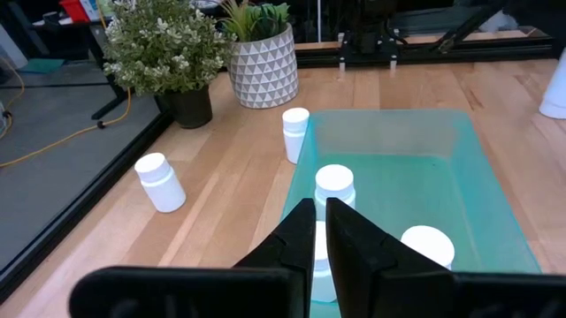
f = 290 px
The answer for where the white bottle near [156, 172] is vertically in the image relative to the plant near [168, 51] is down.
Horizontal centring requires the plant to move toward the right.
